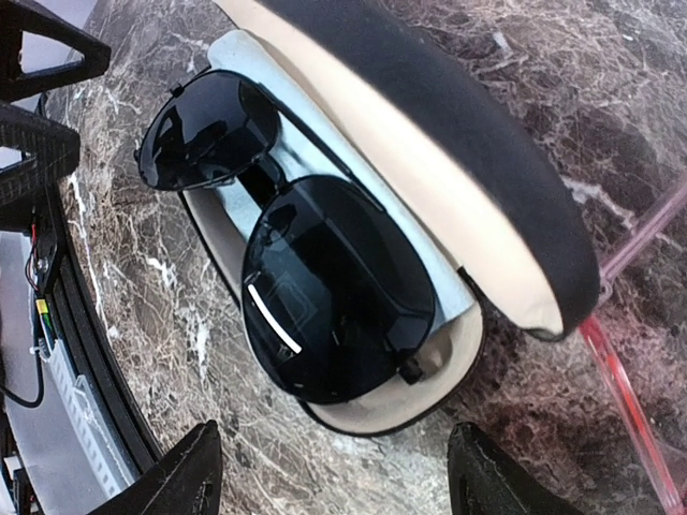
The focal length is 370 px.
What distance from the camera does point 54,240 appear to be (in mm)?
255

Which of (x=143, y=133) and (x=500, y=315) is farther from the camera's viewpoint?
(x=143, y=133)

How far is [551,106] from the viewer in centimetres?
9.4

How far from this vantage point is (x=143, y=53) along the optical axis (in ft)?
0.71

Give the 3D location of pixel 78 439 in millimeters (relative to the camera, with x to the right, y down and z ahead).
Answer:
(-223, 159, 243)

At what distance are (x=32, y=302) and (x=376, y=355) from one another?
0.39m

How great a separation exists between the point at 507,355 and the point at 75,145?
0.503 ft

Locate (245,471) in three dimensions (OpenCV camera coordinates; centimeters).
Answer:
(-4.1, 9.9, 14.8)

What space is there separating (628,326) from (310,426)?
0.12 m

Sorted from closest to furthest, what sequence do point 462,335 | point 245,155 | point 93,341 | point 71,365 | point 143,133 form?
point 462,335 < point 245,155 < point 143,133 < point 93,341 < point 71,365

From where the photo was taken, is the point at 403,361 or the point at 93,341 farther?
the point at 93,341

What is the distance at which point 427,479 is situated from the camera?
108 millimetres

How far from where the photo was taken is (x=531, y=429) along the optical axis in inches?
3.69

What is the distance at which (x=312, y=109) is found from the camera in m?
0.11

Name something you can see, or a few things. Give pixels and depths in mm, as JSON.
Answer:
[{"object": "black sunglasses", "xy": [322, 289], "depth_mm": 94}, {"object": "translucent temple", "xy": [628, 385], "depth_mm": 80}]

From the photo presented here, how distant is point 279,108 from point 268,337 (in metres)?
0.07

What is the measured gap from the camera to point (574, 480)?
84 millimetres

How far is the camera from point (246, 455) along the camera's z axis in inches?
5.83
